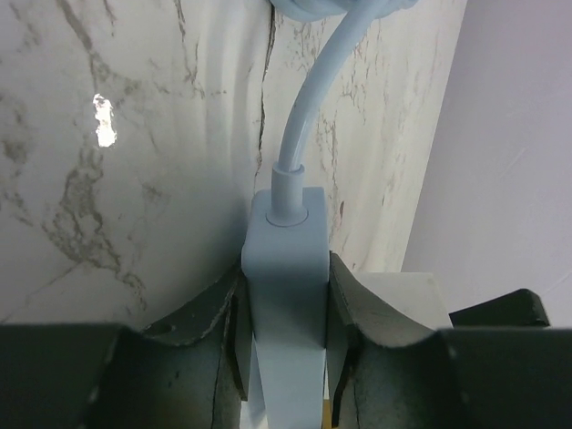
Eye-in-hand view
How do pixel x=46, y=53 and pixel x=351, y=191 compare, which is closer to the camera?
Answer: Pixel x=46, y=53.
I'd like to know which is nearer the camera: pixel x=353, y=215 or pixel x=7, y=106.
Answer: Pixel x=7, y=106.
Depth of pixel x=200, y=99 from the viewer?
Answer: 106 mm.
how far pixel x=351, y=191 from pixel x=200, y=99
Answer: 173 mm.
Depth of pixel x=45, y=242 from the viewer?
Answer: 77 mm.
How far is pixel x=546, y=34 from where the picture was taken?
Answer: 527 mm.
